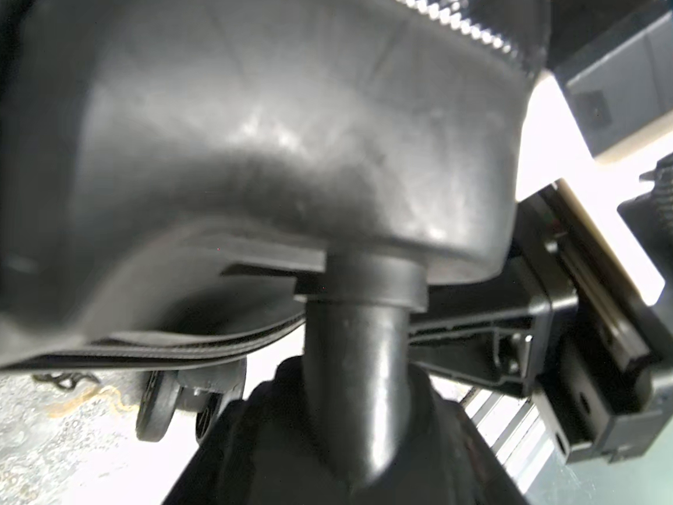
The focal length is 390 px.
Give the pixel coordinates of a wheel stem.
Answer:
[356, 335]

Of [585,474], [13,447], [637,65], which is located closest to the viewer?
[637,65]

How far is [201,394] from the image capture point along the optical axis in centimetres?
22.1

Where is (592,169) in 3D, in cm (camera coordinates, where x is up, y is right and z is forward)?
(1.9, 6.3, 9.3)

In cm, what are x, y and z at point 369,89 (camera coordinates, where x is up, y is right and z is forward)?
(1.9, 0.4, 4.8)

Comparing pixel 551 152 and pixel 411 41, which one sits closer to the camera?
pixel 411 41

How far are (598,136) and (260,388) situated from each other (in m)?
0.090

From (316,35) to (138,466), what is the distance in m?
0.254

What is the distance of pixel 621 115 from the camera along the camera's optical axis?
0.084 m

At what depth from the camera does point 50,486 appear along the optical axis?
217 millimetres

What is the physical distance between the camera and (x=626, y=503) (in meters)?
0.404

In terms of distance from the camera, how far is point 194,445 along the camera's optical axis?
244 millimetres

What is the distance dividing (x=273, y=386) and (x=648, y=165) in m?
0.098

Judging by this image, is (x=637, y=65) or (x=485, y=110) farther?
(x=637, y=65)

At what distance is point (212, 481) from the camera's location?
75 mm

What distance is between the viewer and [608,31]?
0.074 metres

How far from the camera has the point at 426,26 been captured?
0.047 m
